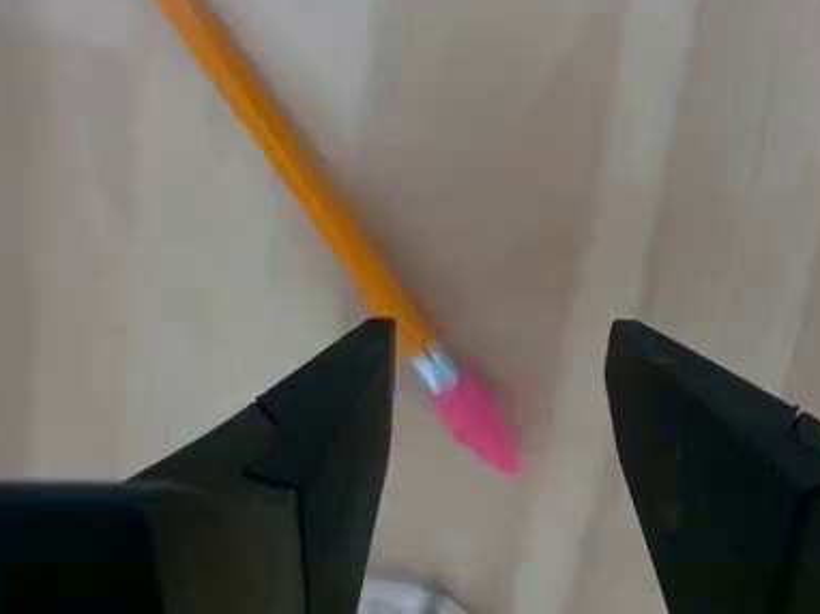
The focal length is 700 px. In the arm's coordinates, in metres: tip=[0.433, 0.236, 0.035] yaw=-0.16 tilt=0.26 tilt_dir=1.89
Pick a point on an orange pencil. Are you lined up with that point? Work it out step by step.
Orange pencil: pixel (462, 400)
Where the gripper would land: (512, 307)
Gap right in the picture ≈ -0.010 m
Gap up in the picture ≈ -0.019 m
Picture right, in the arm's axes = (cos(yaw), sin(yaw)) = (cos(-0.16), sin(-0.16)) = (0.987, -0.159)
Picture up, in the arm's axes = (-sin(yaw), cos(yaw)) = (0.159, 0.987)
Move = gap right × picture right + gap up × picture up = -0.010 × (0.987, -0.159) + (-0.019) × (0.159, 0.987) = (-0.013, -0.017) m
Target = tip + move = (0.433, 0.236) + (-0.013, -0.017) = (0.420, 0.219) m
Distance to move = √((-0.013)² + (-0.017)²) = 0.021 m
Lined up (within 0.02 m)? 0.021 ≥ 0.02, so no
